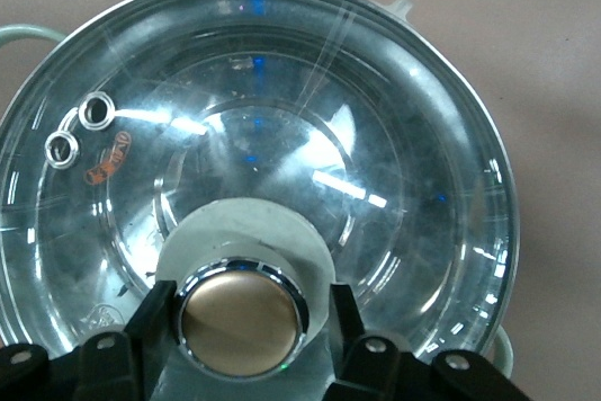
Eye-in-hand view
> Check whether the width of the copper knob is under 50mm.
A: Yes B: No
A
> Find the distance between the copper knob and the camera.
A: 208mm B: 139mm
B
